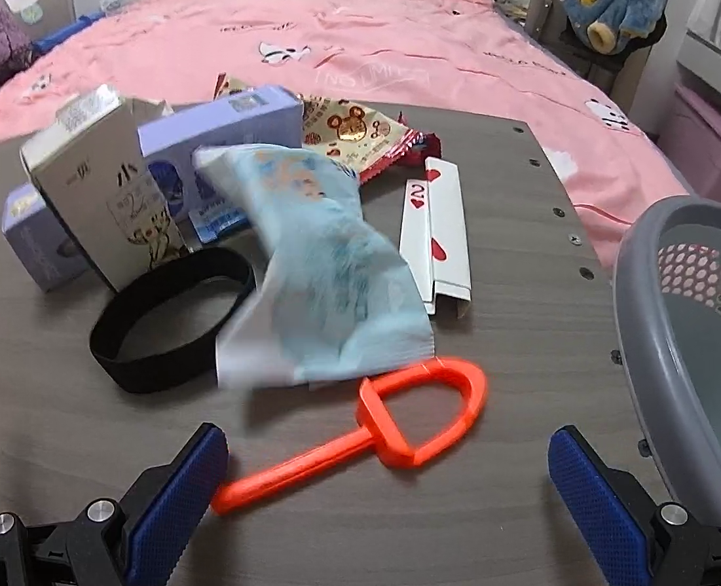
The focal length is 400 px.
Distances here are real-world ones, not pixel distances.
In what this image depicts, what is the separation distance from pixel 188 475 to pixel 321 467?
42 mm

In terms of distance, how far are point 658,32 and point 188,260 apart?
68.71 inches

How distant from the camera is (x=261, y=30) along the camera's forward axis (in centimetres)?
62.9

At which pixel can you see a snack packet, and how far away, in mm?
(356, 136), 208 mm

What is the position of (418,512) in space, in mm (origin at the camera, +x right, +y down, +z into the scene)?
(17, 67, 108)

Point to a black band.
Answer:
(168, 328)

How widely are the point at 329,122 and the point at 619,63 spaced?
152.4cm

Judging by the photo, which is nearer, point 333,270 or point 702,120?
point 333,270

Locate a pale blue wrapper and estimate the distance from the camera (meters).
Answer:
[322, 276], 0.124 meters

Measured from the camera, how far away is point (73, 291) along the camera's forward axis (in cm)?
15.3

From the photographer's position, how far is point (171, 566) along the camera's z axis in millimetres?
67

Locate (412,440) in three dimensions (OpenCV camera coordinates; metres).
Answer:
(0.016, 0.048, 0.123)

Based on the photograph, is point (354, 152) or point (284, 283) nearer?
point (284, 283)

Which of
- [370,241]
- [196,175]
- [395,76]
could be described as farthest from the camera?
[395,76]

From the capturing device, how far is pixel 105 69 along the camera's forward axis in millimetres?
537

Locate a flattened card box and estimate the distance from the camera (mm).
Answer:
(441, 230), 163 mm

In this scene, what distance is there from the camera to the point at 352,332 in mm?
132

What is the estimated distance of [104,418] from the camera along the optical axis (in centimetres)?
11.9

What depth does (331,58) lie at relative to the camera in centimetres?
48.4

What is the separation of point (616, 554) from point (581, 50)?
1642 millimetres

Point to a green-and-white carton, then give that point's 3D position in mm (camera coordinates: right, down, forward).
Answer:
(104, 198), at (-83, -31, 109)

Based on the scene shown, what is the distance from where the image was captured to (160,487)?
2.95 inches
